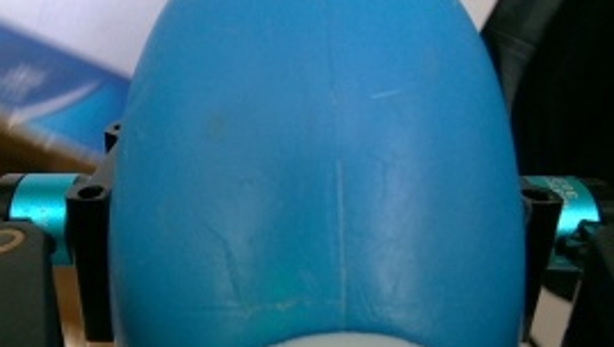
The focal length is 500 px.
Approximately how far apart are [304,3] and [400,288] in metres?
0.04

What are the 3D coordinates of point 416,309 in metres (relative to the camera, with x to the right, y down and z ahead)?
(0.013, 0.016, 0.064)

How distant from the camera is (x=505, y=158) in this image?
7.8 centimetres

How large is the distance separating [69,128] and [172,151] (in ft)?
0.53

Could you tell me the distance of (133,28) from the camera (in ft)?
1.10

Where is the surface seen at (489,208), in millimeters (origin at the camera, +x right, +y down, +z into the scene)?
(25, 5, 72)

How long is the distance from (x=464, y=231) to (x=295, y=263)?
0.02 m

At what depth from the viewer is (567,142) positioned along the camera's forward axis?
461mm

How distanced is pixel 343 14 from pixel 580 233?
54 millimetres

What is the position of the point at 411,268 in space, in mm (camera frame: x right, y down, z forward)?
(13, 12, 65)

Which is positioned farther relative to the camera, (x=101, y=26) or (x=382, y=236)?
(x=101, y=26)

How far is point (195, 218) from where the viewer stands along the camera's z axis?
0.06 meters

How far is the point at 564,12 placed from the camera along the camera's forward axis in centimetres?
46.9

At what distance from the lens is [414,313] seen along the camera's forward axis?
2.50 inches

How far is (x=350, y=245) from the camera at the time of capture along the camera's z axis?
0.208 feet

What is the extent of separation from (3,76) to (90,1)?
125mm

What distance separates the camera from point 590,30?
443mm

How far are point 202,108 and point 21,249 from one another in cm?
3.3

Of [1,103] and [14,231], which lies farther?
[1,103]

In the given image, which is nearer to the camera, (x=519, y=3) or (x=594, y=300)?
(x=594, y=300)

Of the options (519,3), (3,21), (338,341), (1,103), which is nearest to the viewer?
(338,341)

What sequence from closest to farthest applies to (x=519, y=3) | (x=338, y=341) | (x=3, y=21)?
(x=338, y=341) → (x=3, y=21) → (x=519, y=3)

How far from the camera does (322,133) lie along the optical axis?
67mm
